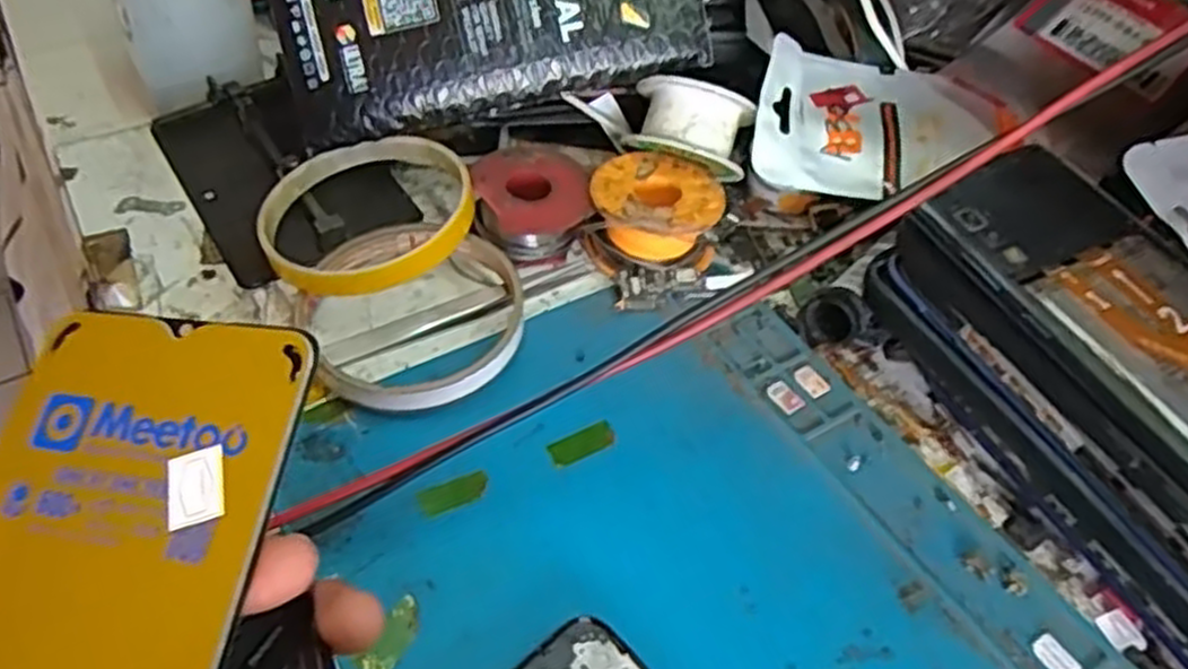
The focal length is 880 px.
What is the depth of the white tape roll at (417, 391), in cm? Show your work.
Edges: (323, 356), (515, 355)
Real span ≈ 7.1 cm
Span in pixels = sqrt((515 - 323)^2 + (356 - 355)^2) = 192 px
Distance = focal length * real span / span in pixels = 880 * 7.1 / 192 = 32.5 cm
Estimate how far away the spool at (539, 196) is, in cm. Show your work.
Edges: (477, 200), (591, 200)
Real span ≈ 4.8 cm
Span in pixels = 591 - 477 = 114 px
Distance = focal length * real span / span in pixels = 880 * 4.8 / 114 = 37.1 cm
